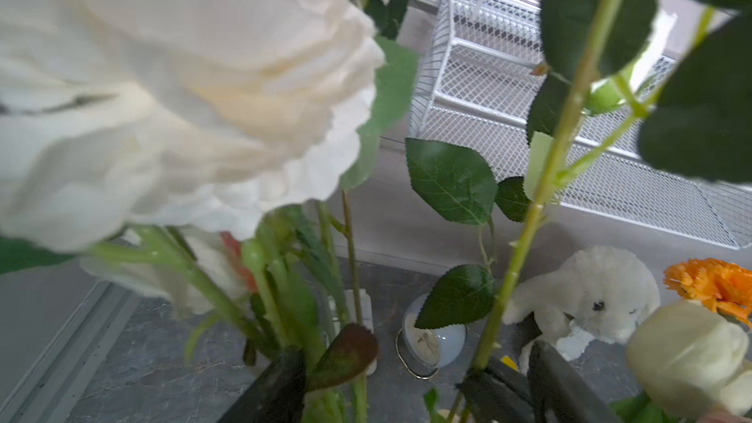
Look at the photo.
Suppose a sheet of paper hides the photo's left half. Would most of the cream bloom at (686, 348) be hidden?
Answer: No.
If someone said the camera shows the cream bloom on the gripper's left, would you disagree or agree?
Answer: Disagree.
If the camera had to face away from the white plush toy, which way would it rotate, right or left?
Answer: Left.
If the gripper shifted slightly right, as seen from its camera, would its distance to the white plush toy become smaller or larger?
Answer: Smaller.
